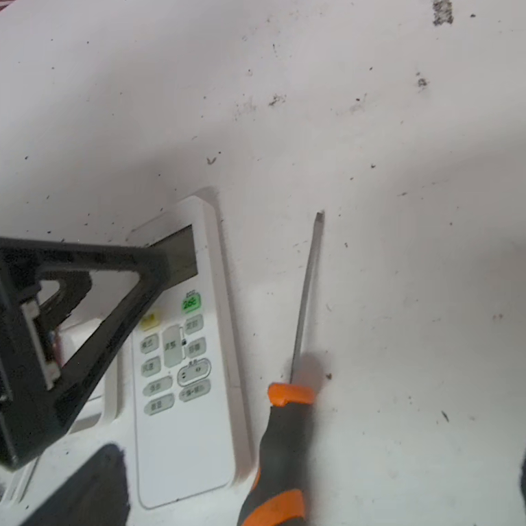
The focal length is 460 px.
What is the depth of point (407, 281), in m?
0.20
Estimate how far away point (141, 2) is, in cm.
35.6
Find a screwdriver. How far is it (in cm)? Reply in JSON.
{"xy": [273, 516], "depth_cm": 16.8}
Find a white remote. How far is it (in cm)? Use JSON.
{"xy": [190, 428], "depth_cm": 20.2}
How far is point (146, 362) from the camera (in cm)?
22.3
